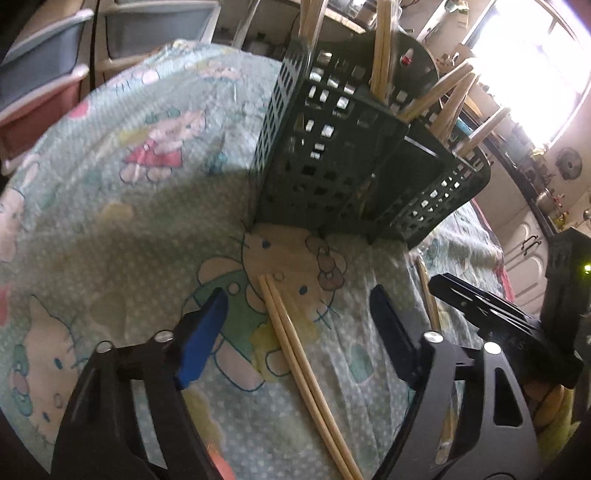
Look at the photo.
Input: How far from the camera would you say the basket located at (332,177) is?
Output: 13cm
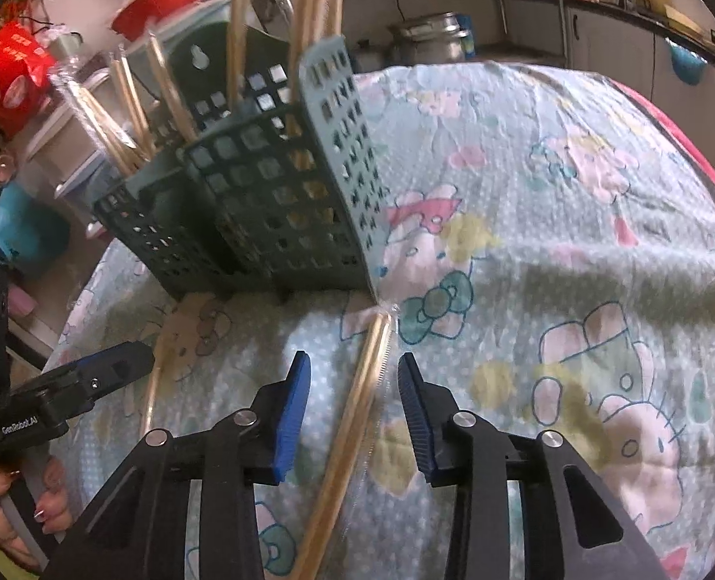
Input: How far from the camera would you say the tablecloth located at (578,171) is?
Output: 17cm
